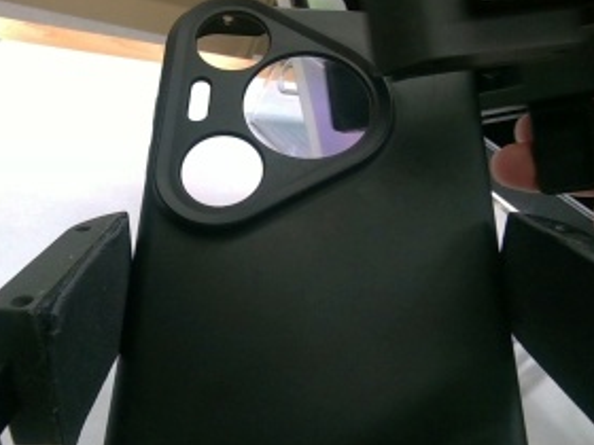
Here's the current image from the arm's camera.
the surface at (423, 79) depth from viewpoint = 4 inches
the surface at (361, 433) depth from viewpoint = 3 inches
the surface at (592, 291) depth from viewpoint = 3 inches
the surface at (402, 337) depth from viewpoint = 4 inches
the surface at (389, 244) depth from viewpoint = 4 inches
line length the surface at (389, 244) to the surface at (1, 365) = 3 inches
